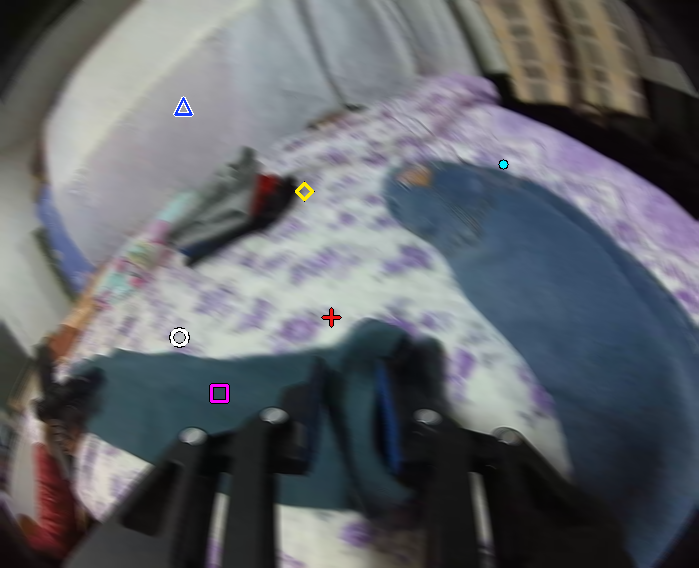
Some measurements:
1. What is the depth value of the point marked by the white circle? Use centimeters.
28.9 cm
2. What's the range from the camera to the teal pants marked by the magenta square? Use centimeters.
17.4 cm
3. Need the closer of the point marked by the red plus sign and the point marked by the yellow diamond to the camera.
the point marked by the red plus sign
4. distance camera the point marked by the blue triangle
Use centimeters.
61.7 cm
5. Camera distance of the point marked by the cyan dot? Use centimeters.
32.4 cm
